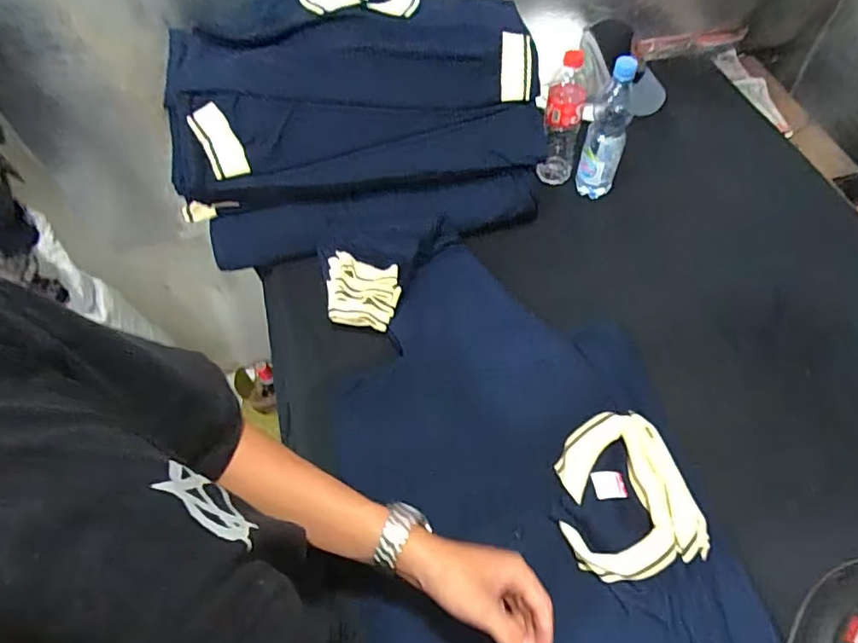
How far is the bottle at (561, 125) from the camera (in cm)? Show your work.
Endpoints: (574, 49), (553, 186)
True size ≈ 25.6 cm
Size in pixels = √((574 − 553)² + (186 − 49)²) = 139 px
Focal length ≈ 540 px
Depth = focal length × true size ÷ size in pixels = 540 × 25.6 ÷ 139 = 99.5 cm
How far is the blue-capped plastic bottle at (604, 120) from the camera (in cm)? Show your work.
Endpoints: (628, 55), (590, 199)
True size ≈ 26.8 cm
Size in pixels = √((628 − 590)² + (199 − 55)²) = 149 px
Depth = focal length × true size ÷ size in pixels = 540 × 26.8 ÷ 149 = 97.1 cm
